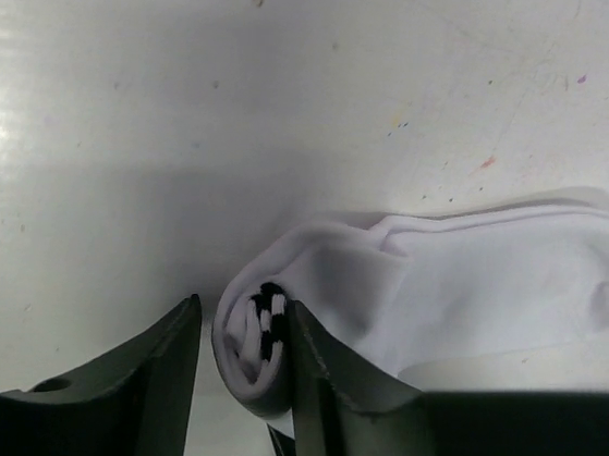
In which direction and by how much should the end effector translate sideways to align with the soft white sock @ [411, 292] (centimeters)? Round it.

right: 7

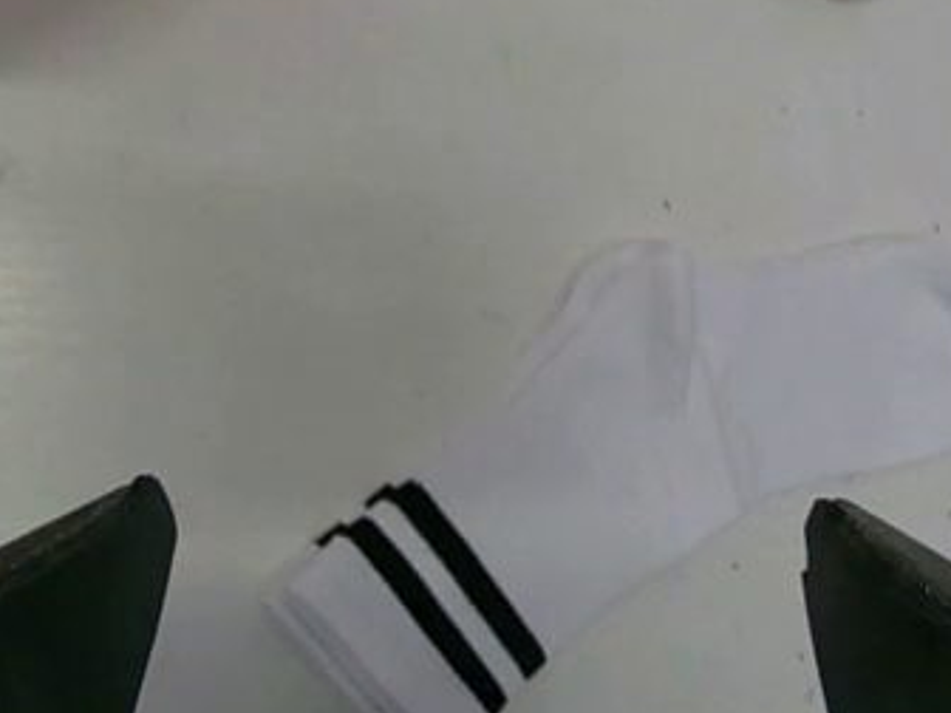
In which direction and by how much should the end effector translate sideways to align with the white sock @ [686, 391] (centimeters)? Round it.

right: 6

